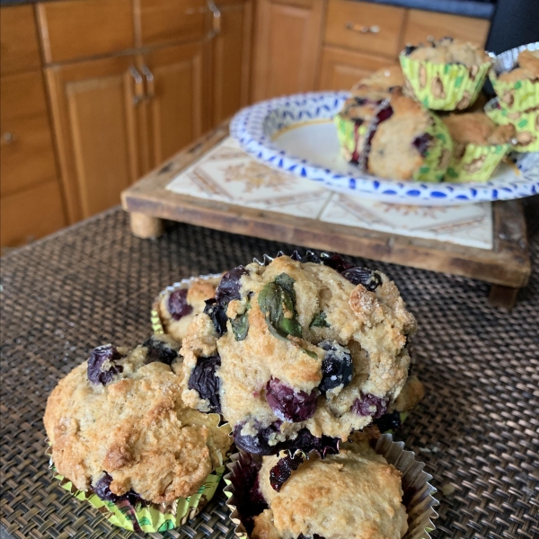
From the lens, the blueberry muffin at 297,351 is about 10.0 inches away.
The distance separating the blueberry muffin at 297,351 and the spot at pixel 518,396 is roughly 5.3 inches.
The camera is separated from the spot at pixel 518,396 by 13.5 inches.
